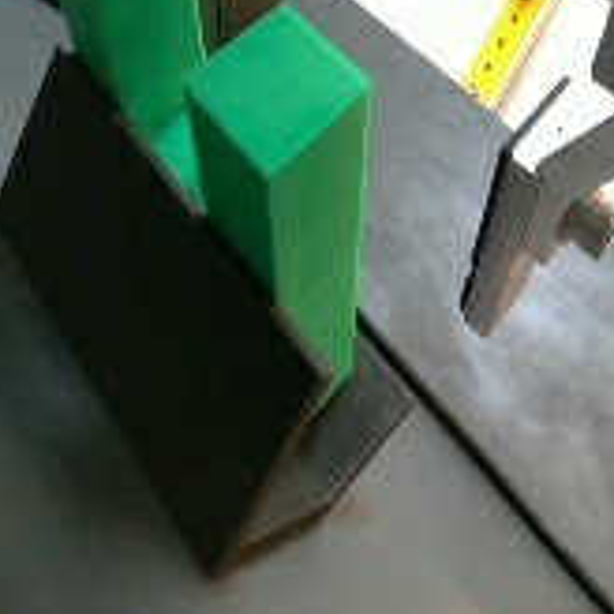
Q: Does the spot at (582, 368) or the spot at (305, 514) sit farther from the camera?
A: spot at (582, 368)
Q: Need to know if the spot at (447, 226) is further from the camera than the spot at (31, 305). (Y/N)
A: Y
Q: What margin of depth does the spot at (31, 5) have over the spot at (342, 170) in meters? Number only.
A: 0.286
Q: So how far is the spot at (582, 368) from the spot at (31, 5) in meters? Number only.
A: 0.424
Q: Estimate the camera's range to the spot at (342, 241). In meters, please. Number only.
A: 0.152
Q: Please give distance of the spot at (447, 226) from the spot at (31, 305). In meters, please. Number only.
A: 0.304
